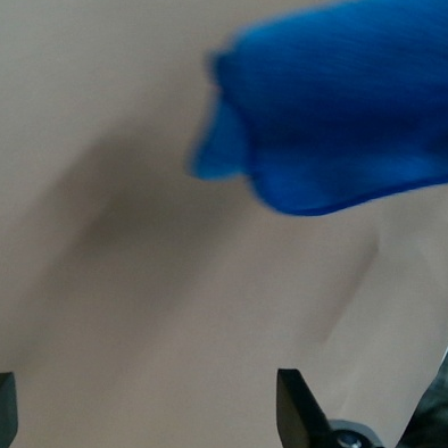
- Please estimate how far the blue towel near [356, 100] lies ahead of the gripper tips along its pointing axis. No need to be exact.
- 63 mm
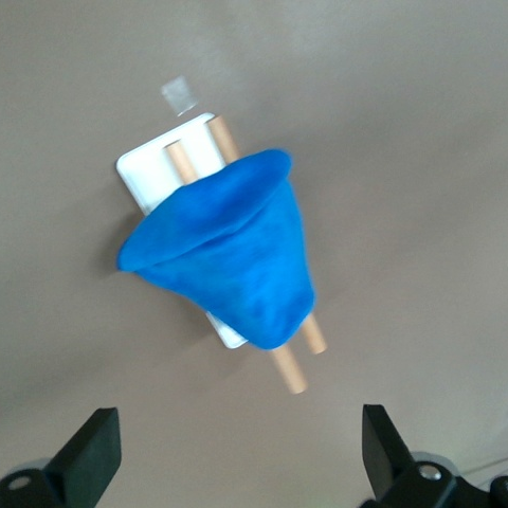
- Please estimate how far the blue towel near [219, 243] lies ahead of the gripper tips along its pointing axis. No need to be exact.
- 132 mm
